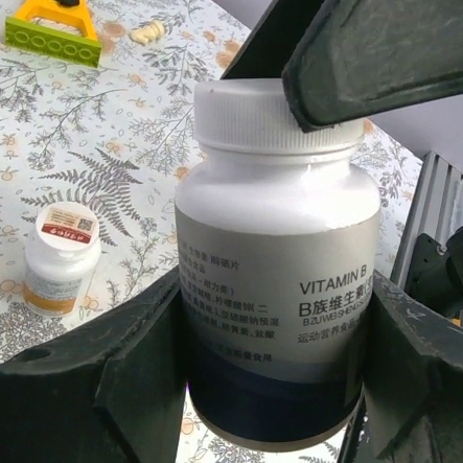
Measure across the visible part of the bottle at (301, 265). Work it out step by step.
True size ~ 4.6 cm
Opposite edges: (180, 265), (373, 265)
Size in pixels = 373 - 180 = 193 px
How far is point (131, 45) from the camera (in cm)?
58.1
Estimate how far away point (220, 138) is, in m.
0.10
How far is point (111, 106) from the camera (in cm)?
51.2
